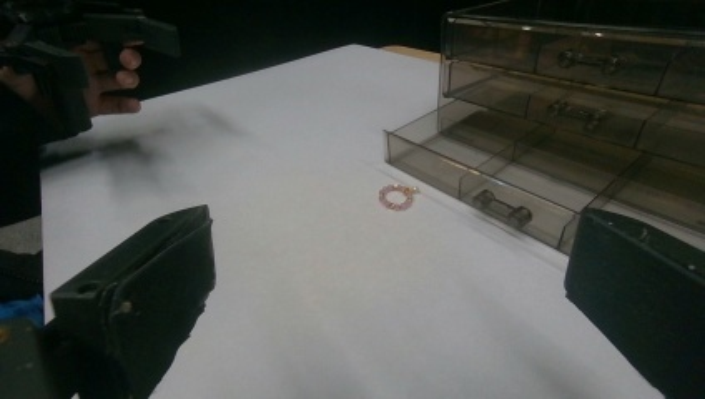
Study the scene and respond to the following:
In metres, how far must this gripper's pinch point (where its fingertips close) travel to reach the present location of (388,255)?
0.114

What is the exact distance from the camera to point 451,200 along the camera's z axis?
0.856ft

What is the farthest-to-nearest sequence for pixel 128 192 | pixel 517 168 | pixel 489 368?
pixel 128 192 > pixel 517 168 > pixel 489 368

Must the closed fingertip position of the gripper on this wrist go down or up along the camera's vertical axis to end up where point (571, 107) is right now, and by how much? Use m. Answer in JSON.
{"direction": "up", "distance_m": 0.068}

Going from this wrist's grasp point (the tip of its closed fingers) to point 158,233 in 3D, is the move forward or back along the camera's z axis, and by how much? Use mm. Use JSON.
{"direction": "back", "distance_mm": 43}

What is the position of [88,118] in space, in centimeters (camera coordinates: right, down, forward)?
(-25.0, -7.6, 34.1)

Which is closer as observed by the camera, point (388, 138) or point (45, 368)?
point (45, 368)

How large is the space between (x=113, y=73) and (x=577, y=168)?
41.7 centimetres

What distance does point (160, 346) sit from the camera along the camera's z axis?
0.065 m

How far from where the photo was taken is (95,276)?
5.8 centimetres

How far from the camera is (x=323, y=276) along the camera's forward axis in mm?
212

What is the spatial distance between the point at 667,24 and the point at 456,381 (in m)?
0.312

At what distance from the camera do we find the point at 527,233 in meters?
0.221

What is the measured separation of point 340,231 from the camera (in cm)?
24.4

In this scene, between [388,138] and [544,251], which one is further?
[388,138]

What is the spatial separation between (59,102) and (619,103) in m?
0.418

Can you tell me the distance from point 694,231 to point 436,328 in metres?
0.164

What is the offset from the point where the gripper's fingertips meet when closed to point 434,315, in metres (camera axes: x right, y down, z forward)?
(0.033, 0.053, 0.072)

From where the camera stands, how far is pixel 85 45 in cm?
32.6

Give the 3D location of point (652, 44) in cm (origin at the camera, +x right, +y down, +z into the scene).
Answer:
(16.1, -8.3, 19.2)

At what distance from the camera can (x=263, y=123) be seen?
0.404 meters

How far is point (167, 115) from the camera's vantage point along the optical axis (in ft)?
1.496

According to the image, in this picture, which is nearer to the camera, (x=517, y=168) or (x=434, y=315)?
(x=434, y=315)

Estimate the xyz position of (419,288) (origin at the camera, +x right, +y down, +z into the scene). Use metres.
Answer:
(0.037, 0.049, 0.199)

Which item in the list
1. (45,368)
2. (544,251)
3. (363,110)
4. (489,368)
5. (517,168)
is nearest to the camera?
(45,368)

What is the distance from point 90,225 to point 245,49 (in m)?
0.431
